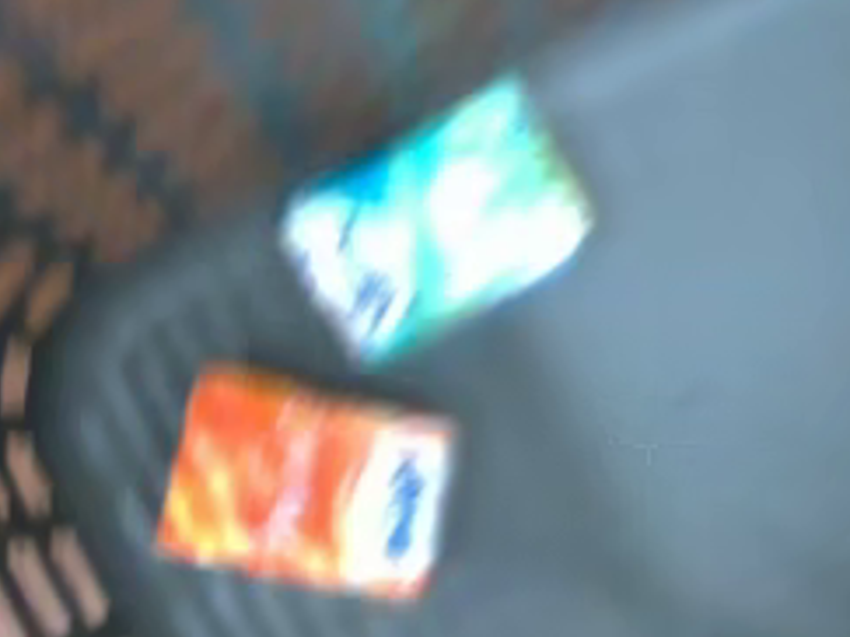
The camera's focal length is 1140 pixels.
[request] Is the orange packet located at (309, 474)'s width bigger than 8.9 centimeters? Answer yes or no.
[reply] No
[request] How far should the jaws open to grab the pale green packet located at (438, 222)?
[reply] Just about 5.3 centimeters.
[request] Longest visible extent of the orange packet located at (309, 474)?
[reply] close to 7.4 centimeters
